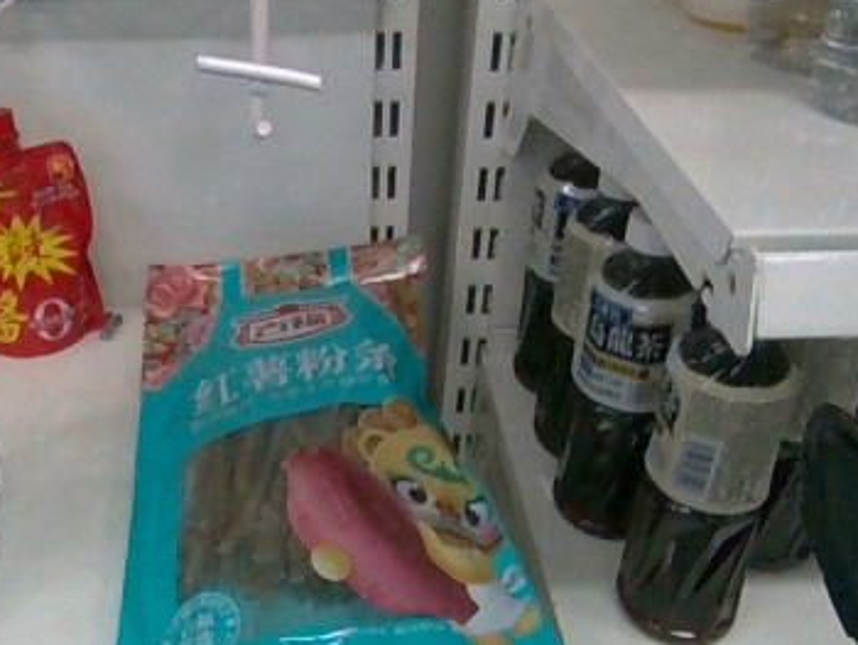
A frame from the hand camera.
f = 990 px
Query: What advance is still needed to bring the fingertips level with the teal sweet-potato noodle bag at pixel (317, 506)? In metres, please.
Result: Close to 0.281 m.
